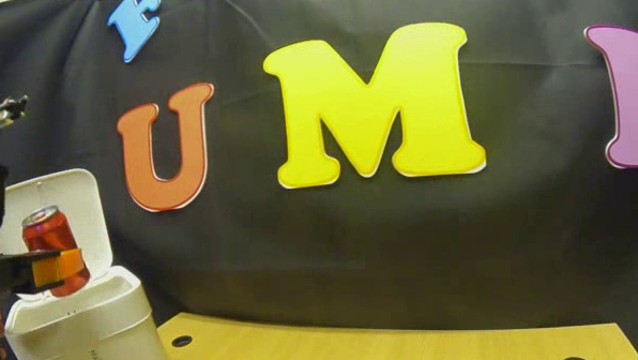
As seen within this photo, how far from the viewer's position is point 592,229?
438 millimetres

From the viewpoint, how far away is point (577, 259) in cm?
45.8

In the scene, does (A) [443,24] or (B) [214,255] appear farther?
(B) [214,255]

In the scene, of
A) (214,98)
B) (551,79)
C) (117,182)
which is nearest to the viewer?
(551,79)

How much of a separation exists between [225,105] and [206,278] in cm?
41.6

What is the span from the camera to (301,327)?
26.95 inches

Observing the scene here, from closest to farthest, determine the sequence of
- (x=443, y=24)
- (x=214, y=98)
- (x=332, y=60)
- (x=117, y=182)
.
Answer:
(x=443, y=24) → (x=332, y=60) → (x=214, y=98) → (x=117, y=182)

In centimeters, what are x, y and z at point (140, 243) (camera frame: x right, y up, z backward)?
(-43.6, -14.7, -74.3)

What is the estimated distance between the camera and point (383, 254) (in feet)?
1.886

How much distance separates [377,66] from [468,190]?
0.270 metres

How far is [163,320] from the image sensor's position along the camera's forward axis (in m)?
0.772

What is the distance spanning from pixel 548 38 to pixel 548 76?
8.9cm

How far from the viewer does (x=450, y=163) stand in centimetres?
50.9

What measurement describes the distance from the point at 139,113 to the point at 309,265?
0.559 m

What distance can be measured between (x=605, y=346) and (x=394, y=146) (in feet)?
1.878

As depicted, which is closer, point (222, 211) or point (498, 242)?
point (498, 242)

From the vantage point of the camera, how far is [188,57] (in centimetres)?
67.0

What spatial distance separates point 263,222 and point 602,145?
24.19 inches

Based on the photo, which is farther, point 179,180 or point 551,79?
point 179,180

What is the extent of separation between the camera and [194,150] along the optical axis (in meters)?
0.670

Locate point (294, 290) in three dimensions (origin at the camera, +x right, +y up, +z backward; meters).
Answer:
(-0.052, -0.250, -0.657)

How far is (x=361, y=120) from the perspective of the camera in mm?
553

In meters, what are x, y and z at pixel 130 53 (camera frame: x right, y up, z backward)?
(-0.496, 0.415, -0.754)
